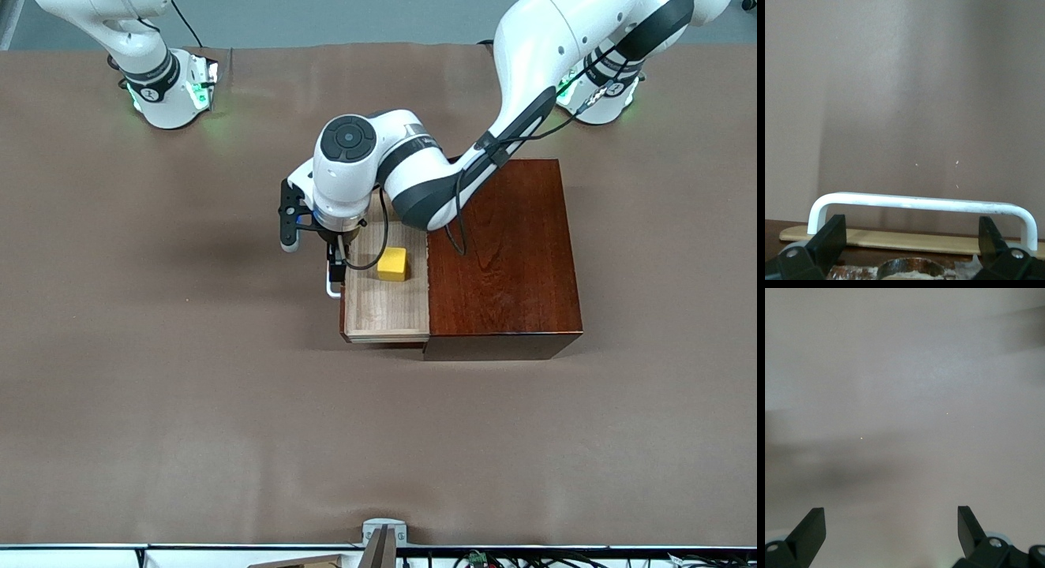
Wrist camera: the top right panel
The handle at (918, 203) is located 0.7 inches from the end effector's fingertips.
